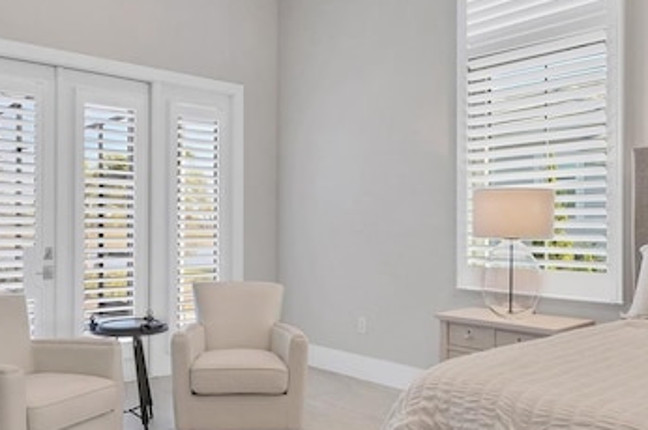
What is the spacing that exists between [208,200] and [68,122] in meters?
1.30

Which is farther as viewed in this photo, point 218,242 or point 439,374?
point 218,242

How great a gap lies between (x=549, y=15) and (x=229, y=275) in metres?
2.95

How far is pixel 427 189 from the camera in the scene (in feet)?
14.4

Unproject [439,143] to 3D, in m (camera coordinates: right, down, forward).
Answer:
(0.76, -0.49, 4.33)

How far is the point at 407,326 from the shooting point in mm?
4491

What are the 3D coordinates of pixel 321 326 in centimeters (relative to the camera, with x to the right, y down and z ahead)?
(-4, 92, 511)

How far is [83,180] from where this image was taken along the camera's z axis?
415 cm

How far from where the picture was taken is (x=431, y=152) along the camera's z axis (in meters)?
4.38

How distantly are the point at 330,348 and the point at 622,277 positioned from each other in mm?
2306

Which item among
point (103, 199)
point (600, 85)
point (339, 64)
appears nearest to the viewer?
point (600, 85)

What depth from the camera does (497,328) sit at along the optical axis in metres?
3.29

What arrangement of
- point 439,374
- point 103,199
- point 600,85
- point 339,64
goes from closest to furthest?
1. point 439,374
2. point 600,85
3. point 103,199
4. point 339,64

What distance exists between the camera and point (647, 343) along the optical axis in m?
2.22

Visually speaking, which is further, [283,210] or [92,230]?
[283,210]

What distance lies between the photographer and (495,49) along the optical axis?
401 cm

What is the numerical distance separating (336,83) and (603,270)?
8.12ft

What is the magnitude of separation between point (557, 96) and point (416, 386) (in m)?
2.55

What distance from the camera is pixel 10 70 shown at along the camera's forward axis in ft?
12.7

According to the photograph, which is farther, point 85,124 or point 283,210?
point 283,210

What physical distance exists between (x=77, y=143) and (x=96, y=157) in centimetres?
17

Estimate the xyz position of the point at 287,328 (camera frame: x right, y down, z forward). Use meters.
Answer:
(-0.22, 0.67, 3.61)

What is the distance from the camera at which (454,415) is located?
160 centimetres
